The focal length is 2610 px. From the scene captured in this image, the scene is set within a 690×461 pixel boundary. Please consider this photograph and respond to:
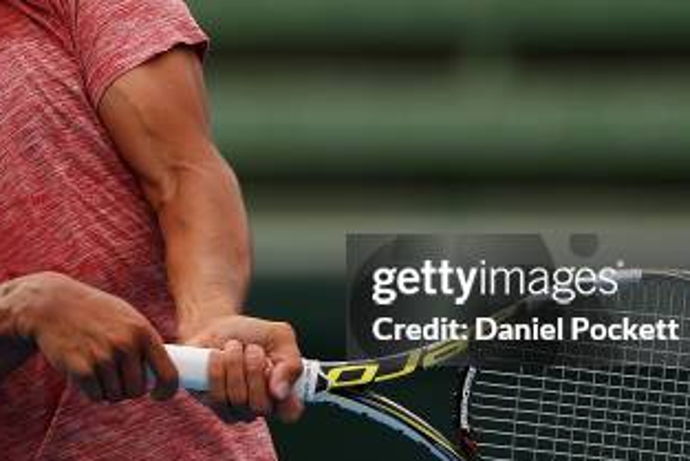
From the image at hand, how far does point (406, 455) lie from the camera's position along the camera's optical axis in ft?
38.3

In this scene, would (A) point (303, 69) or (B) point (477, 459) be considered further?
(A) point (303, 69)

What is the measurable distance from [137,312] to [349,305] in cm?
98

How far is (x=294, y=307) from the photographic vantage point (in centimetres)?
1376

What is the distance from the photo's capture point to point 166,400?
438cm

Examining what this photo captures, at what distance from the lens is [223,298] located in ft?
14.1

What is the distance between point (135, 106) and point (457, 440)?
1.26 m

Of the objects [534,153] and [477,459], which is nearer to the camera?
[477,459]

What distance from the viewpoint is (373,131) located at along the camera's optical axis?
28009 mm

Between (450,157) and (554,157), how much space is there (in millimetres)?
1100

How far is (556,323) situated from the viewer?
5236mm

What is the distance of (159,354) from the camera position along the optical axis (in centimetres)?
413

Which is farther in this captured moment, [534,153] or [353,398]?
[534,153]

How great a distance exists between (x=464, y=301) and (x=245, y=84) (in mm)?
23999

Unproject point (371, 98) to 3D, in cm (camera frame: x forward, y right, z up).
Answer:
(2840, 29, 144)

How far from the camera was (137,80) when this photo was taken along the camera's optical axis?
14.4 feet

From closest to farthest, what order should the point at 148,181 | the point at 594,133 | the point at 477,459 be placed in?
1. the point at 148,181
2. the point at 477,459
3. the point at 594,133

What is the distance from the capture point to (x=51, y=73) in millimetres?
4437

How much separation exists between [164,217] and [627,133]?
23.7 meters

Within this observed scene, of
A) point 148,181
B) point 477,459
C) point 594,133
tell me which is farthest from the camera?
point 594,133

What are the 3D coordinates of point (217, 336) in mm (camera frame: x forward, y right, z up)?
(4213, -206, -170)

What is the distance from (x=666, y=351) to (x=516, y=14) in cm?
2314

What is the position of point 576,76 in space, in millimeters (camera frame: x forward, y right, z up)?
(28921, 2549, 1702)
